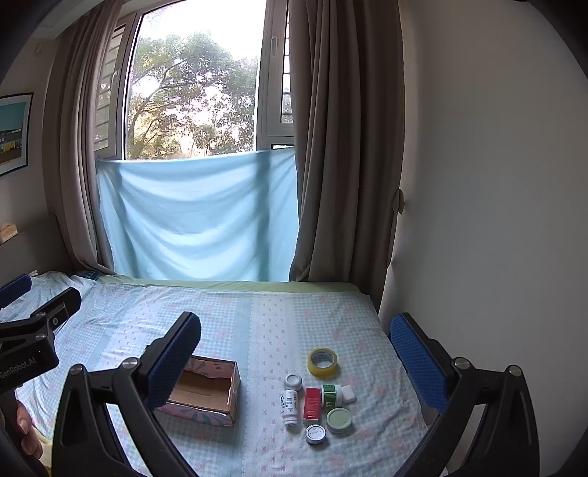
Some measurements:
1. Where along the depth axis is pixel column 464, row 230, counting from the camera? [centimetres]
~55.2 centimetres
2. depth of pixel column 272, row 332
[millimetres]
~795 millimetres
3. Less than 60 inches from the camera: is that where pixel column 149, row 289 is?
Yep
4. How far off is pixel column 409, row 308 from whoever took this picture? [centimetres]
~85.8 centimetres
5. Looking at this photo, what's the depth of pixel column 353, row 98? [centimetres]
~74.1 centimetres
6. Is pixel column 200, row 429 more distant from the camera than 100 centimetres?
Nope
